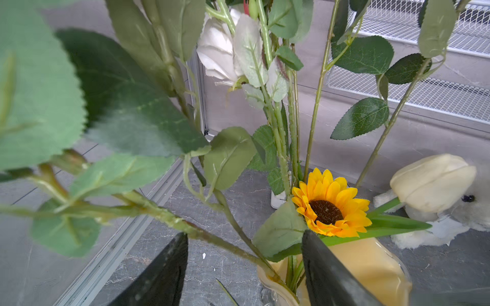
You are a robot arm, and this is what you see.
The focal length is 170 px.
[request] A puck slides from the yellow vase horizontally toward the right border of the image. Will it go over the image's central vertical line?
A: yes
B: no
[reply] B
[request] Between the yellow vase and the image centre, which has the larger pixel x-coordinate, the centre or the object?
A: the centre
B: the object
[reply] B
